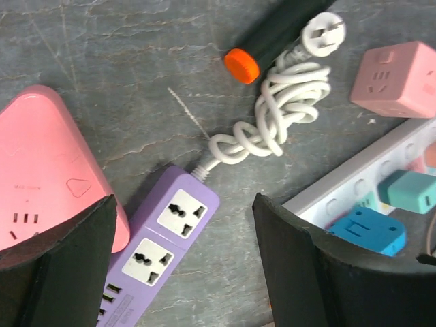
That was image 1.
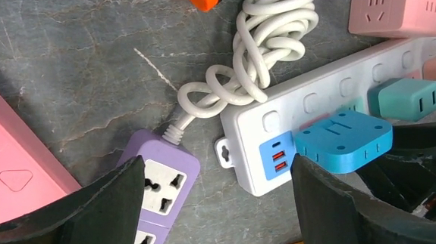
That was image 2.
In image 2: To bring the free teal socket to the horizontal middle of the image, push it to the left.
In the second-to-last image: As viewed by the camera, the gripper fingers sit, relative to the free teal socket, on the left.
